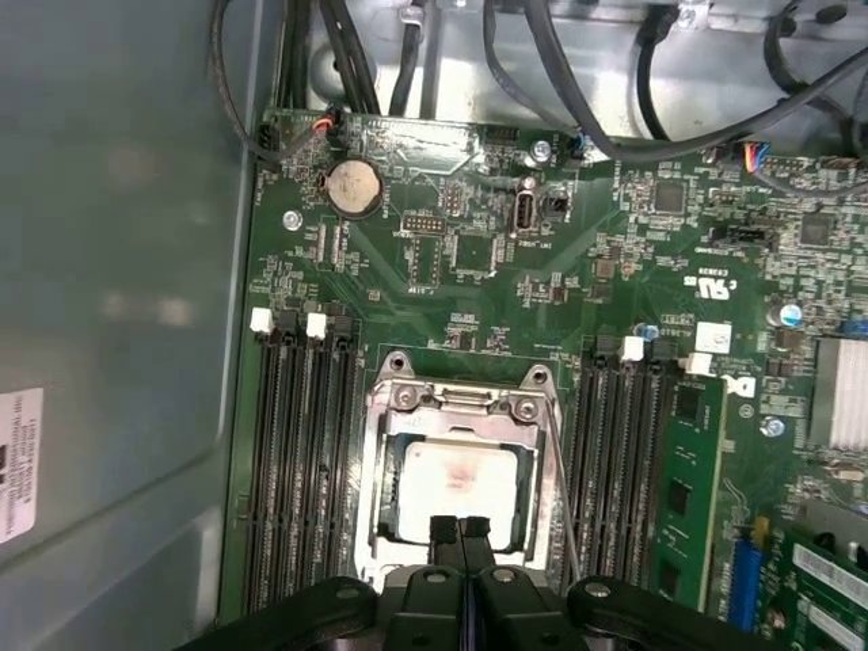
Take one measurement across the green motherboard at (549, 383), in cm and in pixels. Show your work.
True size ~ 22.5 cm
Endpoints: (240, 365), (811, 399)
Size in pixels = sqrt((811 - 240)**2 + (399 - 365)**2) = 572 px
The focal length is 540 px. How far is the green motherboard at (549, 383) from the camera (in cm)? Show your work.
Depth = focal length * true size / size in pixels = 540 * 22.5 / 572 = 21.2 cm
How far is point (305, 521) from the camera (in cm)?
21.1
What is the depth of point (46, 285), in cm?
11.0
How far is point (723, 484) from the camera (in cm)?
21.0
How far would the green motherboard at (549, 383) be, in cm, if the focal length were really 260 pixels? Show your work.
Depth = focal length * true size / size in pixels = 260 * 22.5 / 572 = 10.2 cm
